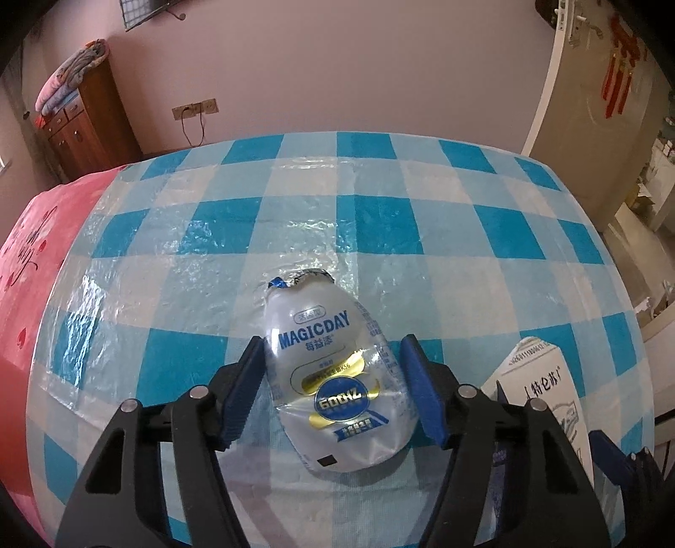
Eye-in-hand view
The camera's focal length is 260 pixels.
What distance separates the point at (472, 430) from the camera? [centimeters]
5.5 cm
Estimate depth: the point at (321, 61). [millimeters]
869 mm
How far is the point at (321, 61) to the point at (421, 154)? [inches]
42.1 in
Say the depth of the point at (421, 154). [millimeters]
225 mm
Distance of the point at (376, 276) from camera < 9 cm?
nope
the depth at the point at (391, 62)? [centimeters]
82.1 cm
